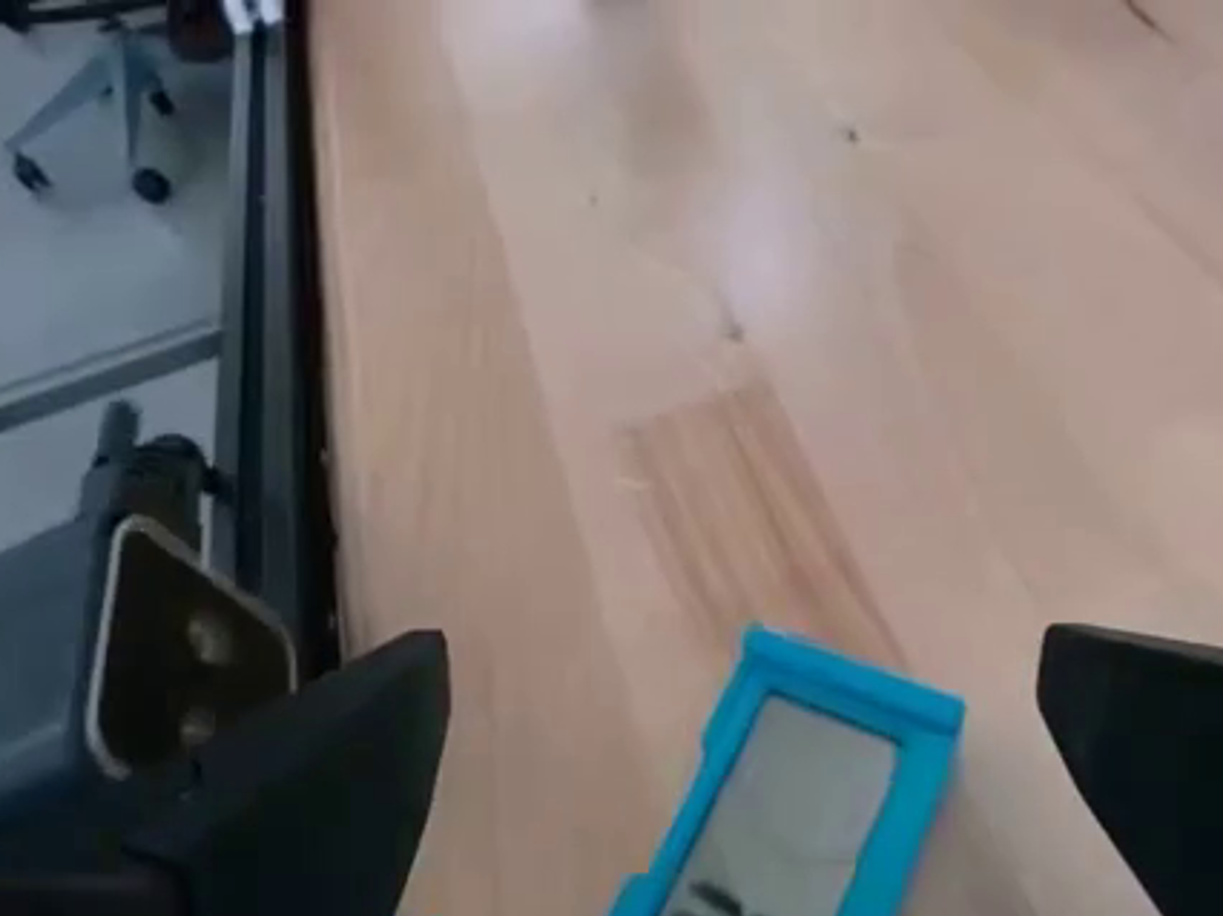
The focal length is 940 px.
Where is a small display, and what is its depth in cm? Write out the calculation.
Position in the image: (773, 874)
Edges: (672, 827), (894, 913)
Size in pixels = √((894 - 672)² + (913 - 827)²) = 238 px
Real size ≈ 3.2 cm
Distance = focal length × real size / size in pixels = 940 × 3.2 / 238 = 12.6 cm
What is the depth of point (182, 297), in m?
1.69
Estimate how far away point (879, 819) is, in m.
0.13
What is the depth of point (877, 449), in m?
0.18
